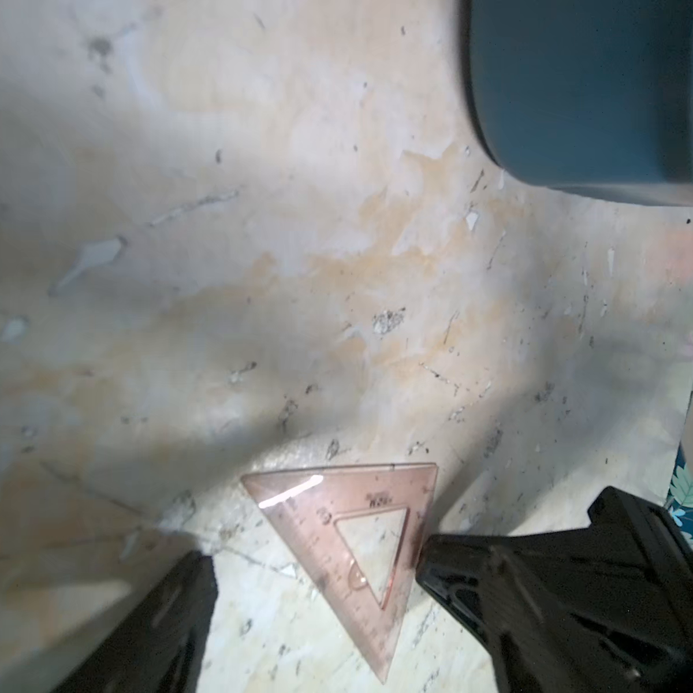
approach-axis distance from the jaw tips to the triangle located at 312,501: 20 millimetres
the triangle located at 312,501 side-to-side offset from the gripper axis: 12 millimetres to the left
